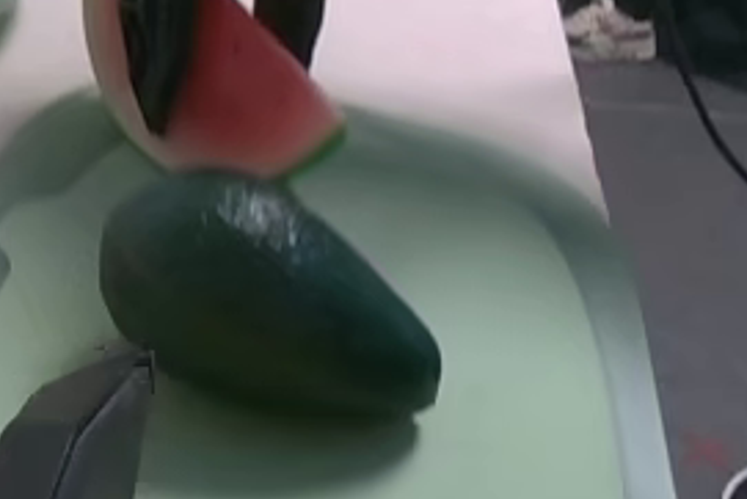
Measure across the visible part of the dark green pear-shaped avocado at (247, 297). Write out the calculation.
Actual size ~ 8.1 cm
Edges: (137, 196), (376, 417)
Size in pixels = sqrt((376 - 137)**2 + (417 - 196)**2) = 326 px
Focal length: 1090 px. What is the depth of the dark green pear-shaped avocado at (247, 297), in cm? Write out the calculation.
Depth = focal length * actual size / size in pixels = 1090 * 8.1 / 326 = 27.1 cm
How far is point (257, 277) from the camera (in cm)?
25.7
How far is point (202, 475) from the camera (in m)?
0.268
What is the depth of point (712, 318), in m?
1.533
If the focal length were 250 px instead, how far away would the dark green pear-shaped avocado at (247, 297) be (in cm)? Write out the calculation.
Depth = focal length * actual size / size in pixels = 250 * 8.1 / 326 = 6.2 cm
